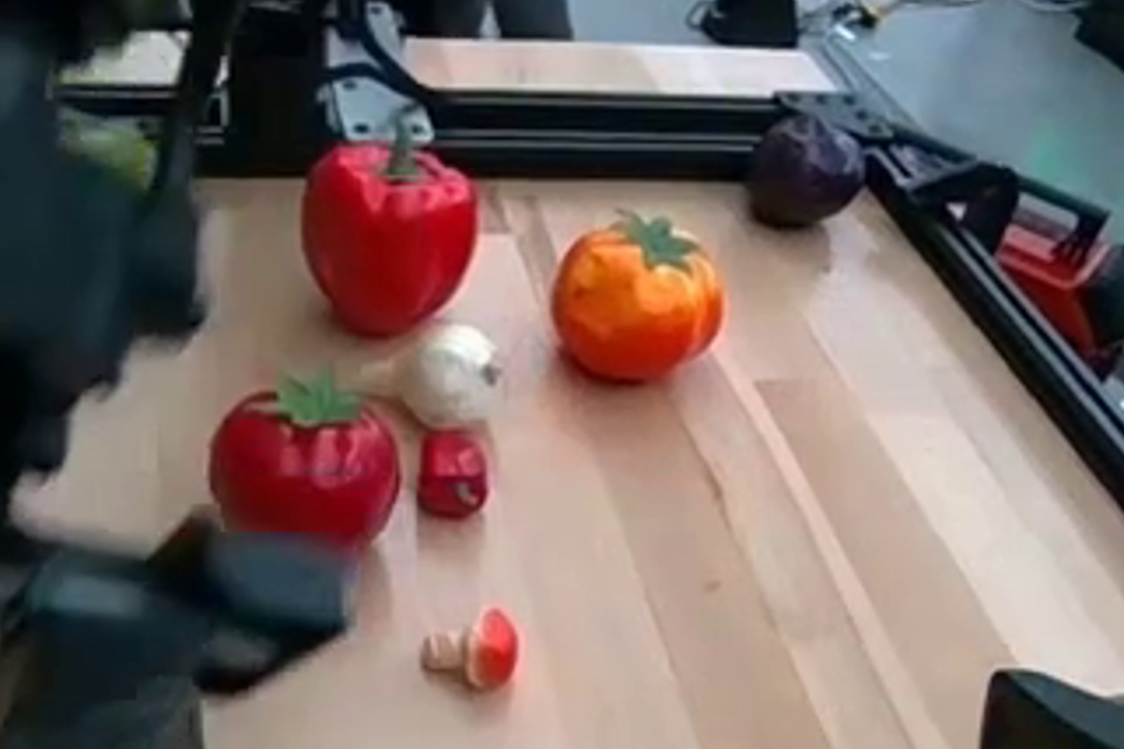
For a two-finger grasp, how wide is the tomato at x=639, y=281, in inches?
Approximately 3.0 in
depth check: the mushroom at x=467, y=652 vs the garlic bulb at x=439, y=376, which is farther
The garlic bulb
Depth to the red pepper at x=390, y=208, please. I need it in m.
Approximately 0.505 m
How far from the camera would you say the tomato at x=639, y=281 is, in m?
Approximately 0.518 m
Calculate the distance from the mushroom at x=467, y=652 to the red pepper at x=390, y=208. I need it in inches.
Approximately 8.3 in
